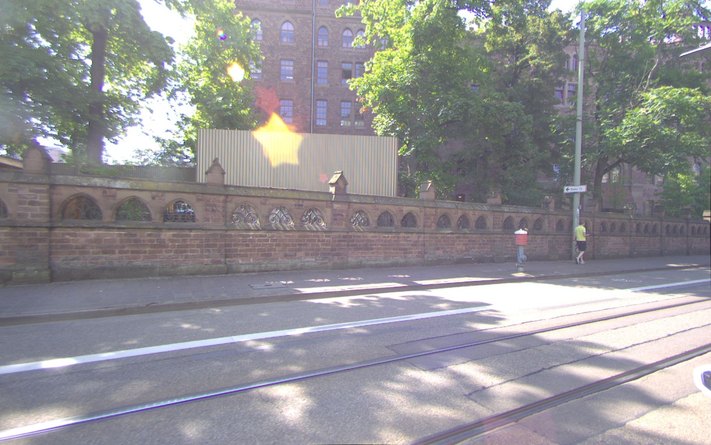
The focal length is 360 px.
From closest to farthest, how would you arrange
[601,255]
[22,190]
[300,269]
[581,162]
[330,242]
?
[22,190] < [300,269] < [330,242] < [601,255] < [581,162]

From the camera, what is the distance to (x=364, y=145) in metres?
13.7

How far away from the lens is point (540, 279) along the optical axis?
10.8m

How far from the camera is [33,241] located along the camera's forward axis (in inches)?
297

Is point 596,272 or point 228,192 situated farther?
point 596,272

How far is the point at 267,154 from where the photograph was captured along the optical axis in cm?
1336

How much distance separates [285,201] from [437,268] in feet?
16.9

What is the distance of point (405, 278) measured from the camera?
9637 millimetres

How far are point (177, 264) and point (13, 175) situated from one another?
3.52m

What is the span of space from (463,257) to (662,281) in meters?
5.76

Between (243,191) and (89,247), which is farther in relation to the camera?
(243,191)

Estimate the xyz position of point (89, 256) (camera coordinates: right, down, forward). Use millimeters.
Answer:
(-5918, 655, 8024)

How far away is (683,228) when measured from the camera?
23.0 m

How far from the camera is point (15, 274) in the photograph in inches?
289

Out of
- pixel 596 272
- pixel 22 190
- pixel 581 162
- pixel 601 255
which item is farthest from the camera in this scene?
pixel 581 162

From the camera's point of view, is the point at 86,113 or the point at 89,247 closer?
the point at 89,247

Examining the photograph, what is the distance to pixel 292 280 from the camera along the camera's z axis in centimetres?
877

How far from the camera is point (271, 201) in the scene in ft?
32.8

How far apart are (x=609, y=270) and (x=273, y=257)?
1218 cm

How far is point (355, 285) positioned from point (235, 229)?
3519mm

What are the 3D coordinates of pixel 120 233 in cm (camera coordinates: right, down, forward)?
(-542, 18, 830)

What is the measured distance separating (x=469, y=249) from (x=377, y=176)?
14.3 ft

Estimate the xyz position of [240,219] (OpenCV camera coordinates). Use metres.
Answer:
(-3.12, -0.14, 9.69)
